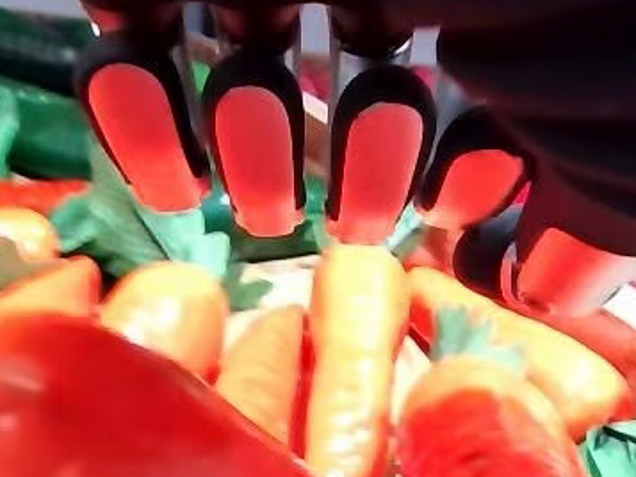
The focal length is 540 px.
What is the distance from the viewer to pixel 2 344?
2.66 inches

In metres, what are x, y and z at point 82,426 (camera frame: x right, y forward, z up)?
(-0.029, 0.065, -0.023)

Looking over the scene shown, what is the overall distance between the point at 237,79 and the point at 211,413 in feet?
0.178

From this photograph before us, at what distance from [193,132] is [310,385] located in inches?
3.99

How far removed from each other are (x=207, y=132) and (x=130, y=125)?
13mm

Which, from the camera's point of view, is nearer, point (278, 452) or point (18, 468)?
point (18, 468)

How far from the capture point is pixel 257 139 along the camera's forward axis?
0.101m

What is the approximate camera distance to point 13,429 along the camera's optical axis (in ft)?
0.201

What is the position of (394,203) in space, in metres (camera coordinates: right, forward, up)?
(0.015, 0.110, 0.007)

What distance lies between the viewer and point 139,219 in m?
0.226

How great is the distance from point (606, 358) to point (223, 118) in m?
0.191

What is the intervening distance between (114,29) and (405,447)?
9.2cm

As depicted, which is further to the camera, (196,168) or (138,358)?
(196,168)

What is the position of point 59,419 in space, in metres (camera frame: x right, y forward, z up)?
(-0.031, 0.064, -0.022)

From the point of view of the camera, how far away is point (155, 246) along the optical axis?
0.743 feet

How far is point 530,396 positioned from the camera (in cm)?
10.4

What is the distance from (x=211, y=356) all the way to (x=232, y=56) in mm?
118

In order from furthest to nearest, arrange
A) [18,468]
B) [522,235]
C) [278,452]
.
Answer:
[522,235]
[278,452]
[18,468]

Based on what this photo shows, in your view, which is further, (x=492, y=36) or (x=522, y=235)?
(x=522, y=235)

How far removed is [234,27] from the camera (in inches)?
3.69

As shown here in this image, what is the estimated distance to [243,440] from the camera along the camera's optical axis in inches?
2.98

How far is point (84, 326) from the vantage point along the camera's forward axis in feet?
0.246

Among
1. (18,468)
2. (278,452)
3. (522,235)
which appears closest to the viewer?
(18,468)
